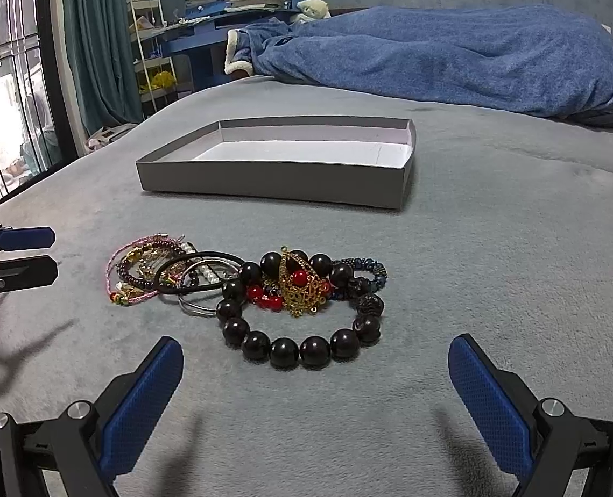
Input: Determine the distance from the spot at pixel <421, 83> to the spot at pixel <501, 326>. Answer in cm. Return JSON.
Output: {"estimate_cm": 91.1}
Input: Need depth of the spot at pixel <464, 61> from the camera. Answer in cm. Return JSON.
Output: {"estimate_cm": 79.2}
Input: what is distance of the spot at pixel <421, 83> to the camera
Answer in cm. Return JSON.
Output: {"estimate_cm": 85.7}
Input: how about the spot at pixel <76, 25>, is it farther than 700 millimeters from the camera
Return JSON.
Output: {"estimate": true}
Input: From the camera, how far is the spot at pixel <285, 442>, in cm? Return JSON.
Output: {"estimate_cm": 11.8}
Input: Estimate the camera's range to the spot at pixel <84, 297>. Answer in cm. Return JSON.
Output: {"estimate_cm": 20.1}
